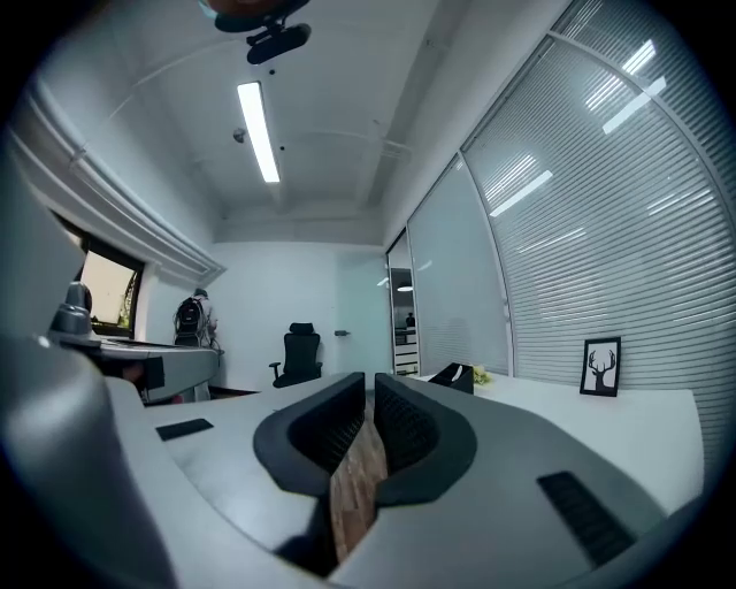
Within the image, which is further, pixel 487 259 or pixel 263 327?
pixel 263 327

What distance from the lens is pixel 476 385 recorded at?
78.0 centimetres

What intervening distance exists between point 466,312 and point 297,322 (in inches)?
93.94

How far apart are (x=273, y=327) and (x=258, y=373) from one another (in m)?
0.80

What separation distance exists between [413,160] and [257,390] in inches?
160.85

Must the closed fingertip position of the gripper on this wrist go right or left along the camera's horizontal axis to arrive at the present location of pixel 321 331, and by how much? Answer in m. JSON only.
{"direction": "left", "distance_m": 0.782}

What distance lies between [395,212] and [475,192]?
1.67 m

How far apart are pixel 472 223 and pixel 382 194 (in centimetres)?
252.6

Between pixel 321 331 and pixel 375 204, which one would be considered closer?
pixel 321 331

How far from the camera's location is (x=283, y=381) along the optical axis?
196.5 cm

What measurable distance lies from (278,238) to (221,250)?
111.6 cm

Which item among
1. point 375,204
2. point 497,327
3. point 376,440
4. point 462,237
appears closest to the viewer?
point 497,327

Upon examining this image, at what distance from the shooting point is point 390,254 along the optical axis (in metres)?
3.10

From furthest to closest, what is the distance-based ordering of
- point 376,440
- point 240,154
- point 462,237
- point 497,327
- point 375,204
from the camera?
point 375,204, point 240,154, point 376,440, point 462,237, point 497,327

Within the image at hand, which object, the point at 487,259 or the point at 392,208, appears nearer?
the point at 487,259

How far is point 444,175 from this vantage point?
53.91 inches

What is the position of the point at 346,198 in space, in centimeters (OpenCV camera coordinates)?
(-48.6, -187.2, 324.6)

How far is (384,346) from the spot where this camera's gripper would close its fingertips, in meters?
2.89

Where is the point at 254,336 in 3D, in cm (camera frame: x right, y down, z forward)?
(-186.2, 72.9, 243.9)

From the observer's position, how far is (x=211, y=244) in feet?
8.20

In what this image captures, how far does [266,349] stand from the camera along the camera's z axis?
2448mm

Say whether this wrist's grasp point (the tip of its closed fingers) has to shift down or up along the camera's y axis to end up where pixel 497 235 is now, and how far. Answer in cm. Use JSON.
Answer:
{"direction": "up", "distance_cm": 40.5}

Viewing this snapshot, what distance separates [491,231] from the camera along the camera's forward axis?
0.96m

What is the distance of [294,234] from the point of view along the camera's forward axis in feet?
9.63

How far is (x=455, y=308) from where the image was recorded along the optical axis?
1.34 meters

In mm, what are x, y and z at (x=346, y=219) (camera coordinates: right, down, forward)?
(-466, -1394, 3200)

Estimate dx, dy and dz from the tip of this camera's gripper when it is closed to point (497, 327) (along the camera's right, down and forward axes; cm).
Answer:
(80.4, 17.5, 83.5)
